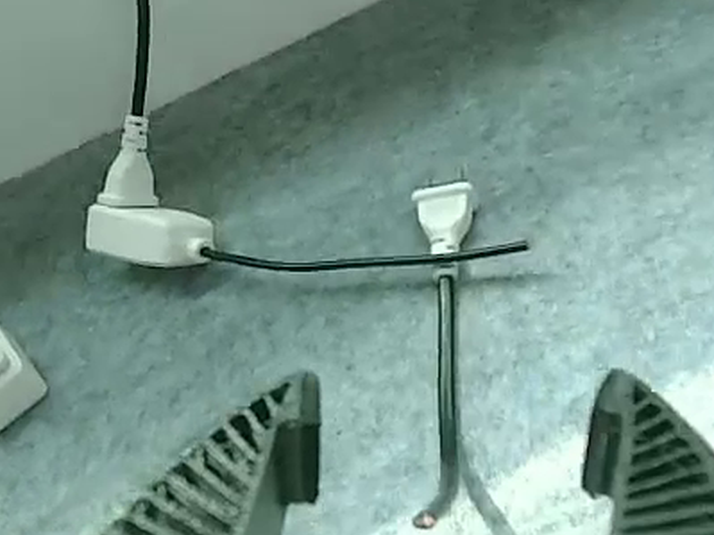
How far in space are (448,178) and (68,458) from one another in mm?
175

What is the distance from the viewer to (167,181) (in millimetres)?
385

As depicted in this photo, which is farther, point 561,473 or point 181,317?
point 181,317

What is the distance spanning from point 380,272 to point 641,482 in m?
0.21

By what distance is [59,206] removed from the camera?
0.40 meters

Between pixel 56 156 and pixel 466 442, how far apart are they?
29.7cm

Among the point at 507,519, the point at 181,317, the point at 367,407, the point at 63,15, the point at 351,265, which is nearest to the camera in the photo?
the point at 507,519

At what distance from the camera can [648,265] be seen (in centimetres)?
25.9

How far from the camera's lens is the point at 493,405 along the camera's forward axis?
24.7 cm

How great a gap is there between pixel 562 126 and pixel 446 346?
111 millimetres

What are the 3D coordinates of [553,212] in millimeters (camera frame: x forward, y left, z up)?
(289, -71, 20)

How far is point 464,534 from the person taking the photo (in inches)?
8.83

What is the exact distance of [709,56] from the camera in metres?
0.31

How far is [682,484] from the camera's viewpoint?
0.311ft

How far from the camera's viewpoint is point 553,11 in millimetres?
368

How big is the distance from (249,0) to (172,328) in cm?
18.4

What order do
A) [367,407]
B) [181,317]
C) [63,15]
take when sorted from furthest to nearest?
[63,15]
[181,317]
[367,407]

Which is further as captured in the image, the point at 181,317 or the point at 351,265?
the point at 181,317

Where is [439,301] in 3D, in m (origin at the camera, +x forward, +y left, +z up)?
(0.276, -0.028, -0.012)

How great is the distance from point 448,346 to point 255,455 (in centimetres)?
17.2

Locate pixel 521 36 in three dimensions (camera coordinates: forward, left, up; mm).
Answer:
(364, -75, 106)

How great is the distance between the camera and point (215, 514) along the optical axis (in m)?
0.09

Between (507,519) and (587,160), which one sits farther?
(587,160)
